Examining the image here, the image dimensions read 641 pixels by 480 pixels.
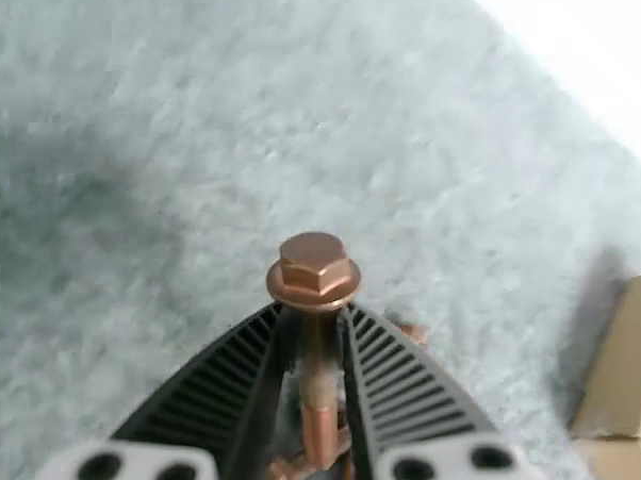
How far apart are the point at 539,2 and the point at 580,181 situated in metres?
0.13

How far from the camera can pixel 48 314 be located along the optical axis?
0.510ft

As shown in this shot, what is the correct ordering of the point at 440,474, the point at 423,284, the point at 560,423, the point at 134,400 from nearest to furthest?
the point at 440,474, the point at 134,400, the point at 423,284, the point at 560,423

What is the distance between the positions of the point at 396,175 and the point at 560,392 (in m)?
0.16

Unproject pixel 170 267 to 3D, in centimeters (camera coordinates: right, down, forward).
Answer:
(-5.6, 1.0, 18.1)

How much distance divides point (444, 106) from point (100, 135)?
0.668 ft

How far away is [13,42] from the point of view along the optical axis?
0.568 feet

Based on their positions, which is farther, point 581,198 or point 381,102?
point 581,198

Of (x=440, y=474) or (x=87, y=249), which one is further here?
(x=87, y=249)

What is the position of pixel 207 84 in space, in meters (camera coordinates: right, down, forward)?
(-0.050, -0.068, 0.212)

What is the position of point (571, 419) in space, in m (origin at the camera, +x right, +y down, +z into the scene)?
(0.144, 0.104, 0.278)

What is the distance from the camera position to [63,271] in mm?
161

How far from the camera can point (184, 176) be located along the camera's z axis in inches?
7.64

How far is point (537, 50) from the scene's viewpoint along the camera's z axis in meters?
0.38

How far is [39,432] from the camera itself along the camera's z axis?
145mm

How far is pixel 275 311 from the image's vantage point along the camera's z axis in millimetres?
119

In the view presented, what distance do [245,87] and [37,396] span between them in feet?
0.49

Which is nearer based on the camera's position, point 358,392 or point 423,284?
point 358,392

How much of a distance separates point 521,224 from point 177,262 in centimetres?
22.3

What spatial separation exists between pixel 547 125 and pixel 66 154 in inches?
12.76

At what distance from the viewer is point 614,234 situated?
0.37 metres

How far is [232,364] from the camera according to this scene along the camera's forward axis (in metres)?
0.10

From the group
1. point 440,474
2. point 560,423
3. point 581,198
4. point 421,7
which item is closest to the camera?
point 440,474
